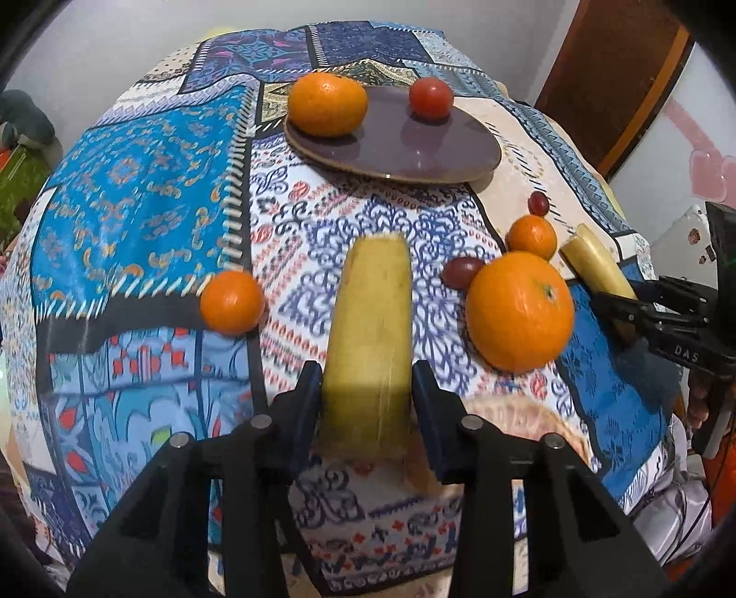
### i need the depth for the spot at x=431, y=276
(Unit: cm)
Around 16.5 cm.

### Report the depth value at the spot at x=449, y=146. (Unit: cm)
Around 23.2 cm.

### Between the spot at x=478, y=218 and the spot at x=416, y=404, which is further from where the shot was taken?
The spot at x=478, y=218.

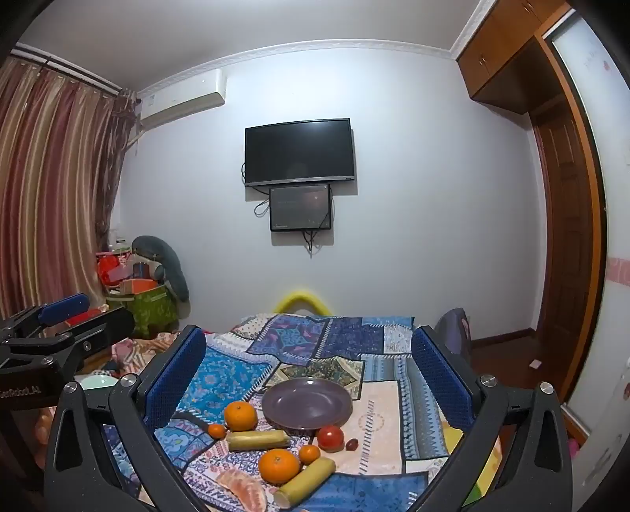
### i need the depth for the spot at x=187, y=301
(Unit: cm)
Around 174.5 cm.

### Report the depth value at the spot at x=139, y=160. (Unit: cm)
Around 167.5 cm.

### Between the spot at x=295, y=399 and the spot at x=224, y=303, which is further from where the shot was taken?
The spot at x=224, y=303.

